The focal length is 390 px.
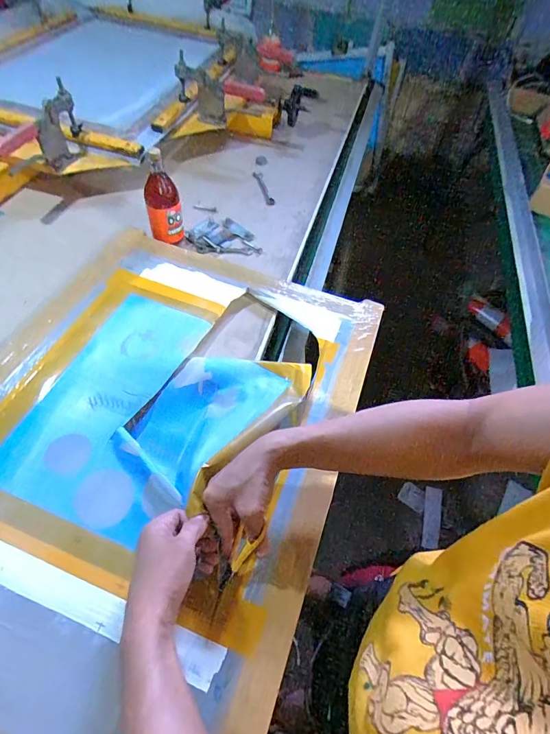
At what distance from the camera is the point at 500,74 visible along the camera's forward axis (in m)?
1.625

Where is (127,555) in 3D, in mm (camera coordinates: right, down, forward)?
(-171, 220, 449)

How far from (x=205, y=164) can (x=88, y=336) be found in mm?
584

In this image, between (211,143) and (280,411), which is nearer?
(280,411)

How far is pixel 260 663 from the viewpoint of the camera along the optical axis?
1.342 ft

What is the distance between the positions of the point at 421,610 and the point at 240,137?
1096 mm

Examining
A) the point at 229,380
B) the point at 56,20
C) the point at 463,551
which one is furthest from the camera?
the point at 56,20

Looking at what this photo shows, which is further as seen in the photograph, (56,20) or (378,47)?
(378,47)

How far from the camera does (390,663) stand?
13.01 inches

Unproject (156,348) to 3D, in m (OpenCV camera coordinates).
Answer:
(-0.193, -0.031, 0.628)

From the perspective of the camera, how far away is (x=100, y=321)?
643mm

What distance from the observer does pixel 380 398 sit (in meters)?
2.091

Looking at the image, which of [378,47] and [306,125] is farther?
[378,47]

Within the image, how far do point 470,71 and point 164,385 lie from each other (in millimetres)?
2049

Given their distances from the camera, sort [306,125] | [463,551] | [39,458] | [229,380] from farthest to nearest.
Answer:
[306,125]
[229,380]
[39,458]
[463,551]

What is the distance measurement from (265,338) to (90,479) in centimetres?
35.4

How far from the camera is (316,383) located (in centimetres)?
60.5

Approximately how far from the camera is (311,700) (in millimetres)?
406

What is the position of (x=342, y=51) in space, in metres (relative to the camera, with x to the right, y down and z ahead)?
(0.302, -1.410, 1.729)

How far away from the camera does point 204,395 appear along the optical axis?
1.948 ft

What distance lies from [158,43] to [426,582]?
1579mm

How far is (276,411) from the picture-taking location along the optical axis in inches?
22.03

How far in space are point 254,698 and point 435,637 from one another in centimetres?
19.7
